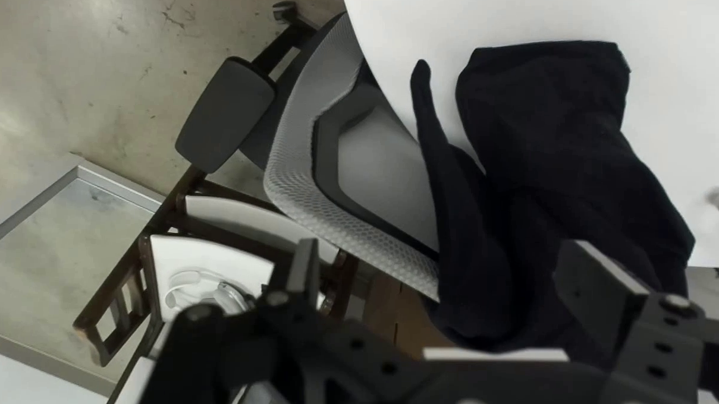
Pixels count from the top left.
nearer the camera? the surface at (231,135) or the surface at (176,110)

surface at (231,135)

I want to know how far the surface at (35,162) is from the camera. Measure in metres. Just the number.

1.74

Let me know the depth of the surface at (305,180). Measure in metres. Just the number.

0.31

